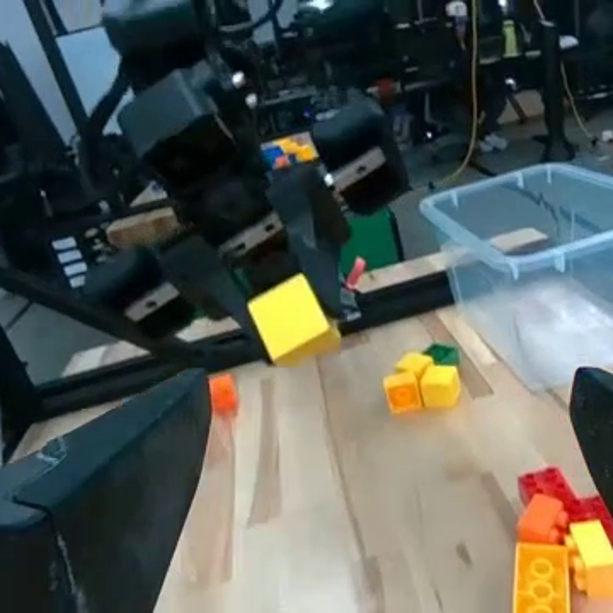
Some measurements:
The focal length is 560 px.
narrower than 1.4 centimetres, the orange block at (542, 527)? no
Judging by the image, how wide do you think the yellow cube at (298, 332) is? The real width of the yellow cube at (298, 332) is roughly 3.1 centimetres.
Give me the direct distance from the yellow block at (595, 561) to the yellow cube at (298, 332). The vector from the yellow block at (595, 561) to the yellow cube at (298, 332) has a length of 23.5 centimetres.
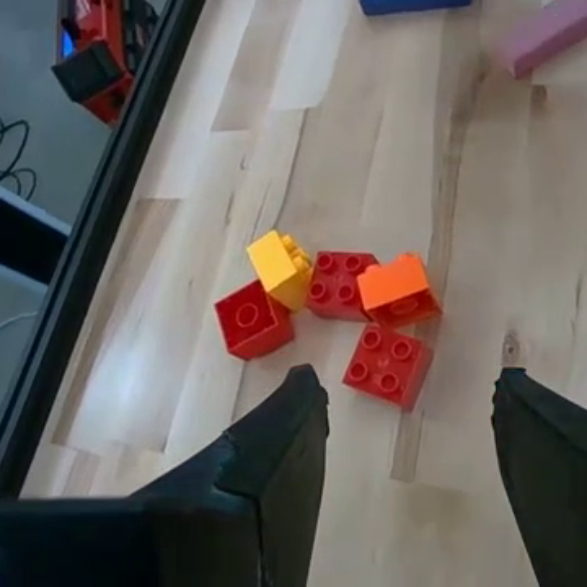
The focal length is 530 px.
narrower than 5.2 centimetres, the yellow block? yes
